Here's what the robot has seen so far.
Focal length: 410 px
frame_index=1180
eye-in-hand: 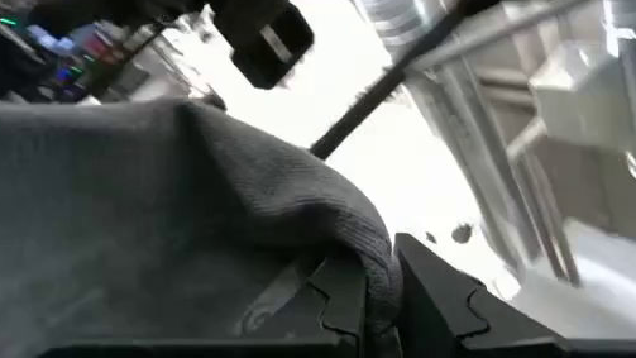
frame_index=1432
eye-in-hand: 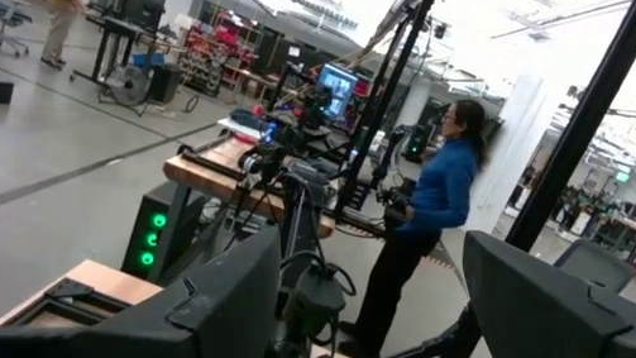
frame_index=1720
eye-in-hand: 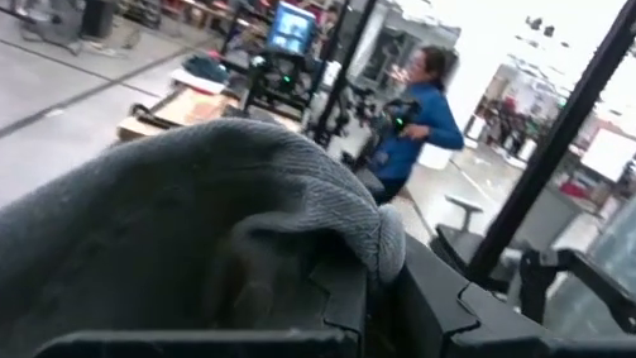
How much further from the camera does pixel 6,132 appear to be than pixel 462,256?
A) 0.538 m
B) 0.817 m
A) 0.538 m
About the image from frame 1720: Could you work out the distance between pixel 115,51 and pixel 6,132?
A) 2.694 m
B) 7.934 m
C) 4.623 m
A) 2.694 m
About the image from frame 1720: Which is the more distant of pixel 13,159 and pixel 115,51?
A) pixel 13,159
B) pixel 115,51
B) pixel 115,51
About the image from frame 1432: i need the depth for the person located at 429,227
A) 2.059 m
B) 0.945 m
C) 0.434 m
A) 2.059 m
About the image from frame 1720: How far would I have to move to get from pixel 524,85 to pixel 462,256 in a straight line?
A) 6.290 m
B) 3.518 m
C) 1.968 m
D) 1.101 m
B) 3.518 m
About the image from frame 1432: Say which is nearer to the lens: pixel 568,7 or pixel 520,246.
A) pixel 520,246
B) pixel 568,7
A) pixel 520,246
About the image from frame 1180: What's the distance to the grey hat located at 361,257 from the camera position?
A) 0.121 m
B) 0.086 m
B) 0.086 m
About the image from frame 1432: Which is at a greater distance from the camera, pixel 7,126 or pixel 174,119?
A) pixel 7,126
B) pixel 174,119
B) pixel 174,119
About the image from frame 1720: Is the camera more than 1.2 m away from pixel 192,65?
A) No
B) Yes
B) Yes
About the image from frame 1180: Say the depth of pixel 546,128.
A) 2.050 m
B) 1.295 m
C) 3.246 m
A) 2.050 m
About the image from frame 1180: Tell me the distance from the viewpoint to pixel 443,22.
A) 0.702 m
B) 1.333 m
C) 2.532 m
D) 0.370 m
A) 0.702 m
